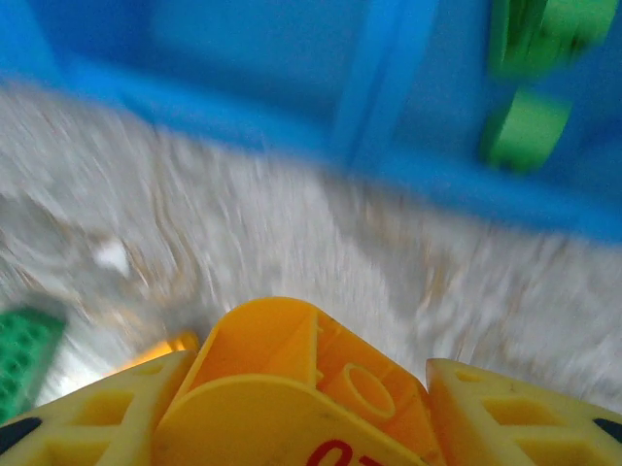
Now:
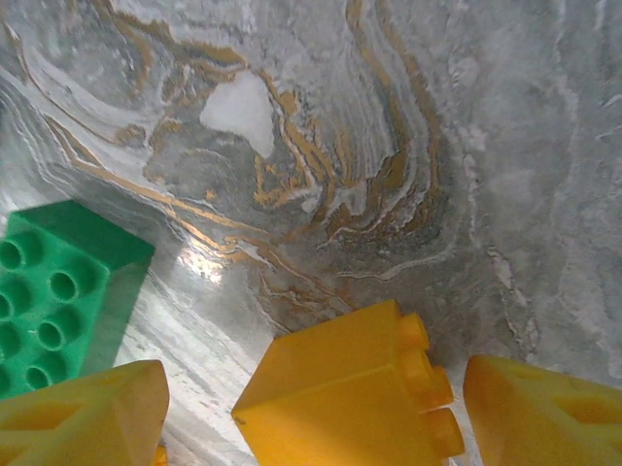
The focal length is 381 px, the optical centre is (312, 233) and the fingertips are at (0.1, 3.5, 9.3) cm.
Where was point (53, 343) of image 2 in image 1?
[14, 372]
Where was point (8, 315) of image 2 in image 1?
out of view
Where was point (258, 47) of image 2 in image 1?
[118, 228]
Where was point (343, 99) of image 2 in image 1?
[156, 250]
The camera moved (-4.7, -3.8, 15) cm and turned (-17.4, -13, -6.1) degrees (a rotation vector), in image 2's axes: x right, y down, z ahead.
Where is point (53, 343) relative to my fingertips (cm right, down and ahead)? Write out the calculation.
In image 1: (14, 372)
Lens distortion: small
With the camera's turn undone = (14, 372) rotated by (17.4, 13, 6.1) degrees = (139, 219)
Disparity in y = 219 - 343 = -124 px
Pixels from centre = 219 - 233 = -14 px
Depth = (focal length · move down - pixels from centre · move ahead) / disparity = (381 · (-3.8) - (-14) · 15) / (-124) = (-1447.8 - (-210)) / (-124) = -1237.8 / (-124) = 10.0 cm
Right of the camera = (x - centre x) · depth / focal length = (53 - 312) · 10.0 / 381 = -6.8 cm
Down from the camera = (y - centre y) · depth / focal length = (343 - 233) · 10.0 / 381 = 2.9 cm
From the fingertips = (right, down, depth) - fingertips = (-6.8, 2.9, 10.0) - (0.1, 3.5, 9.3) = (-6.9, -0.6, 0.7) cm
Is that point where the fingertips would close? no
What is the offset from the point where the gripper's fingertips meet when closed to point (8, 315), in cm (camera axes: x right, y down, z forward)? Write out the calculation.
In image 1: out of view, so can't triangulate
Depth by eye ≈ 10.2 cm
Right of the camera ≈ -8.3 cm
Down from the camera ≈ 2.2 cm
From the fingertips = (right, down, depth) - fingertips = (-8.3, 2.2, 10.2) - (0.1, 3.5, 9.3) = (-8.4, -1.3, 0.9) cm
Is that point where the fingertips would close? no
